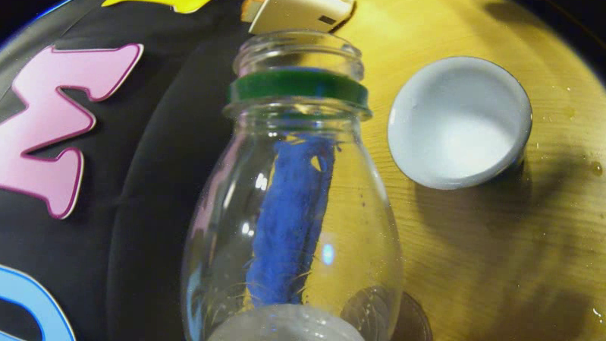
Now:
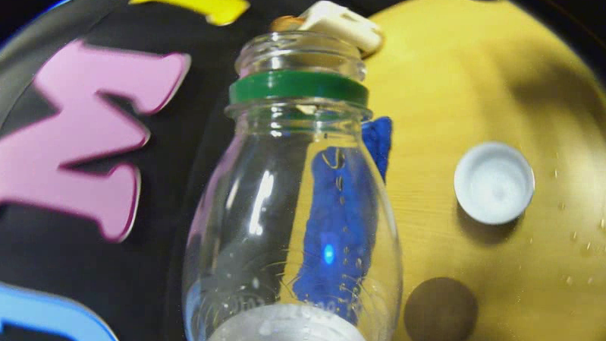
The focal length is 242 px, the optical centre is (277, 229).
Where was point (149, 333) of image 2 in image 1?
[92, 310]
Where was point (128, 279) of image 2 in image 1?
[73, 256]
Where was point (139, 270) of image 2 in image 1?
[82, 248]
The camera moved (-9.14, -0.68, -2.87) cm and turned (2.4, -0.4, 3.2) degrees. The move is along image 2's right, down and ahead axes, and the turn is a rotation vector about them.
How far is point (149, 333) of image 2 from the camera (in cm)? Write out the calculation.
Same point in image 1: (92, 310)
Lens distortion: too large to triangulate
Estimated depth ~ 32.0 cm
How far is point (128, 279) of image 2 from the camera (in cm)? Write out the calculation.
Same point in image 1: (73, 256)
Lens distortion: too large to triangulate
Estimated depth ~ 30.3 cm
